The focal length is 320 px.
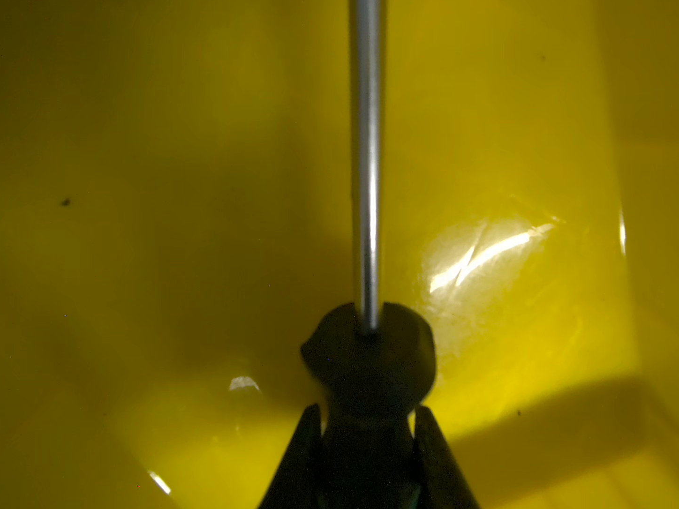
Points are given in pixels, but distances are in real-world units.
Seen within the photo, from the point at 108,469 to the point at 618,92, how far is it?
0.549 feet

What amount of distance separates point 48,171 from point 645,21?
136mm

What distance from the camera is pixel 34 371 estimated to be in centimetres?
9.4

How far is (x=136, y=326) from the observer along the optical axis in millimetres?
96

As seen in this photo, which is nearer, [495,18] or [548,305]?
[495,18]

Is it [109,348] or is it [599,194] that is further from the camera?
[109,348]

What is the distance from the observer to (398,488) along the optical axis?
0.211 ft

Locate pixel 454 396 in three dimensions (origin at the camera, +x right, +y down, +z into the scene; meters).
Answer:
(0.038, 0.044, 0.101)

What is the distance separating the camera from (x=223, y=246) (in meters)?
0.088

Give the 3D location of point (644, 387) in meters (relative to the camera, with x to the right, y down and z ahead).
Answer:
(0.098, 0.040, 0.091)

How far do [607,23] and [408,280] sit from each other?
7.2cm

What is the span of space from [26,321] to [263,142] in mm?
79

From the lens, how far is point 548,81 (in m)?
0.070

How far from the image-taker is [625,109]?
66mm

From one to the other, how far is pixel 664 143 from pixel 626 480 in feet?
0.337

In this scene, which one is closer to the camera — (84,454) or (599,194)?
(599,194)

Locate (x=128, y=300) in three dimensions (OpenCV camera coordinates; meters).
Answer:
(-0.057, 0.012, 0.093)

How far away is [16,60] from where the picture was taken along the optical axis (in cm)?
7.6

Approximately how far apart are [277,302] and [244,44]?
0.197 feet

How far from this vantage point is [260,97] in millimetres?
76

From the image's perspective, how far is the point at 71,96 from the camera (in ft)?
0.256
